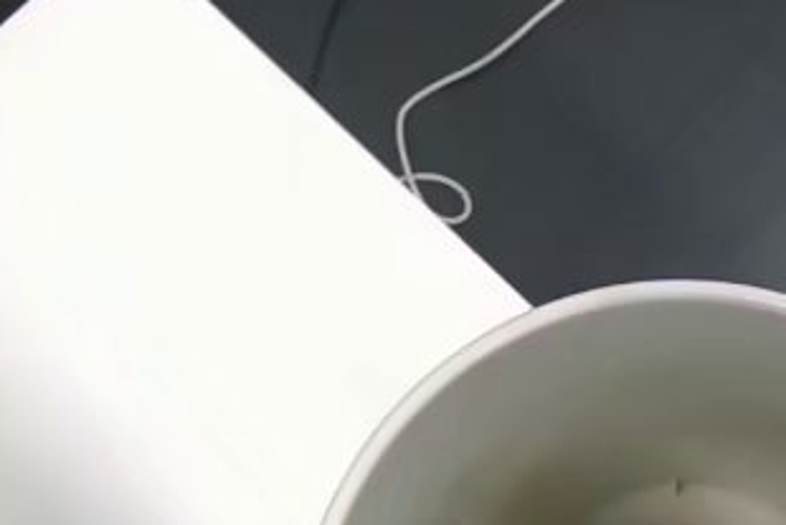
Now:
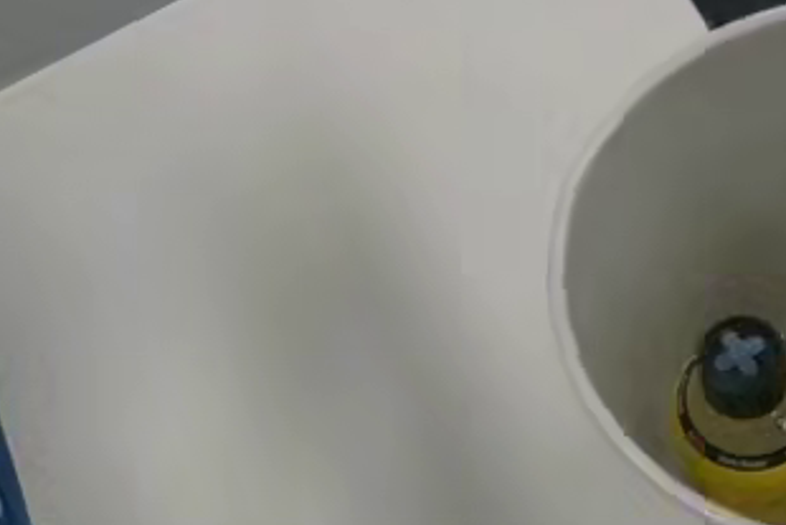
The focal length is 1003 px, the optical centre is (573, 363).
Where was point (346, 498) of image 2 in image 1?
out of view
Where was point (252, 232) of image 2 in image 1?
out of view
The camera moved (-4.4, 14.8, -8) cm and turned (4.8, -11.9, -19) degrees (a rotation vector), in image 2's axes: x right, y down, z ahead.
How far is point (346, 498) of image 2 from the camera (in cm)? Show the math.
Same point in image 1: out of view, so can't triangulate
Depth by eye ≈ 58.1 cm
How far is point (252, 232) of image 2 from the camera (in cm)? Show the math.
Same point in image 1: out of view, so can't triangulate
Depth by eye ≈ 67.6 cm
